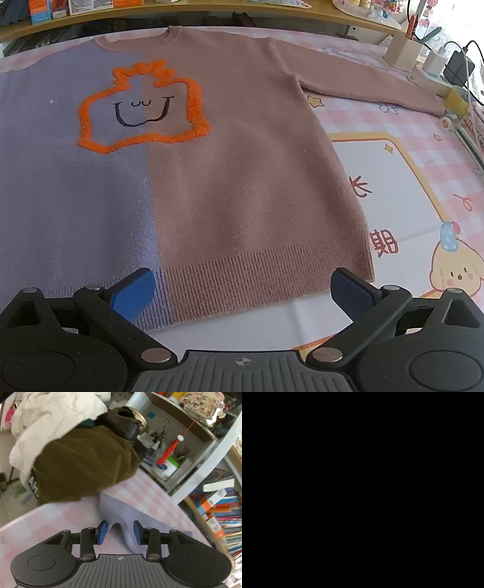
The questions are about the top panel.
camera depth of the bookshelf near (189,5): 44.1 centimeters
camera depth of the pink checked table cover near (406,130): 35.0 centimeters
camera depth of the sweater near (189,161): 24.9 centimeters
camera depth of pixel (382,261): 22.5 centimeters
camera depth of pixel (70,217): 20.1 centimeters
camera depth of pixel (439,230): 25.3 centimeters
